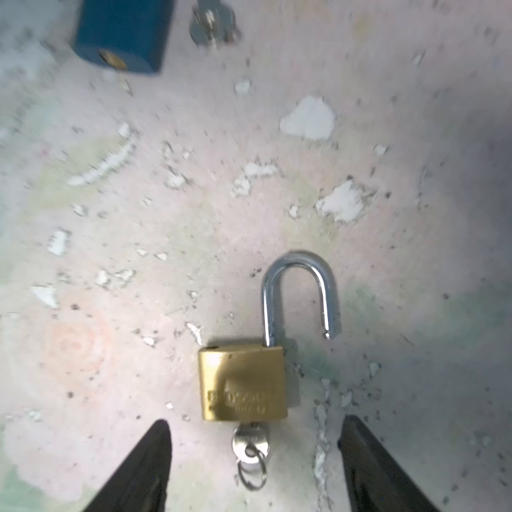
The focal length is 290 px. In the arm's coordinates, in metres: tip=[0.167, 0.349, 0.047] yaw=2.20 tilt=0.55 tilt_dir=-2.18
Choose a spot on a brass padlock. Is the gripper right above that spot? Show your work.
Brass padlock: pixel (243, 383)
Going straight down, the gripper lands at: (258, 408)
Offset right in the image ≈ -0.006 m
Offset up in the image ≈ 0.008 m
Image right, in the arm's axes = (cos(yaw), sin(yaw)) = (cos(2.20), sin(2.20)) = (-0.589, 0.808)
Image up, in the arm's axes = (-sin(yaw), cos(yaw)) = (-0.808, -0.589)
Move = offset right × image right + offset up × image up = -0.006 × (-0.589, 0.808) + 0.008 × (-0.808, -0.589) = (-0.003, -0.010) m
New position = tip + move = (0.167, 0.349) + (-0.003, -0.010) = (0.164, 0.339) m
Distance to move = √((-0.003)² + (-0.010)²) = 0.010 m
Lined up (within 0.02 m)? 0.010 < 0.02, so yes
